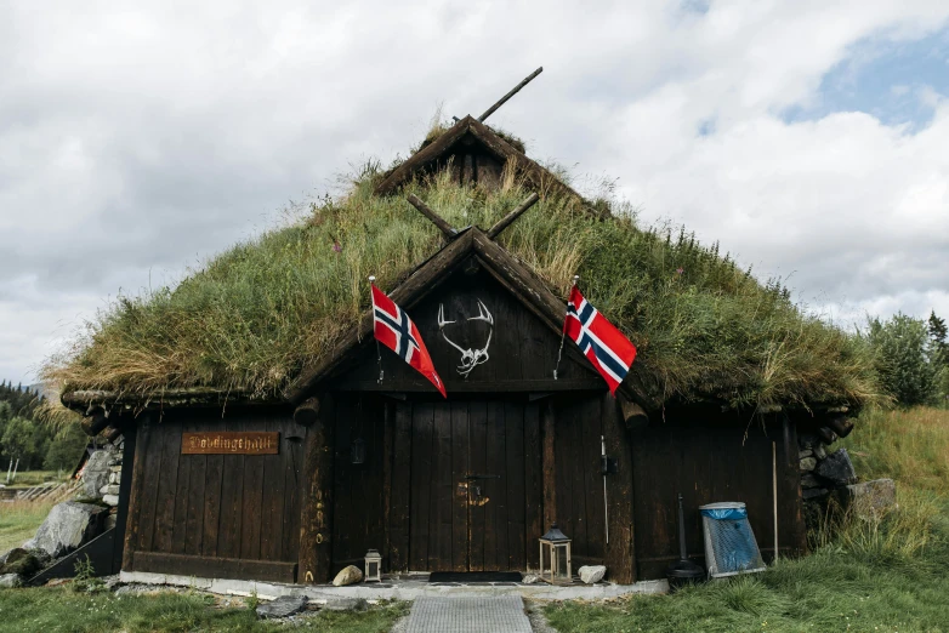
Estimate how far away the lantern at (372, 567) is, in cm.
698.8
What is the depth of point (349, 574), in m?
6.707
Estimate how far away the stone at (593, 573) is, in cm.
666.4
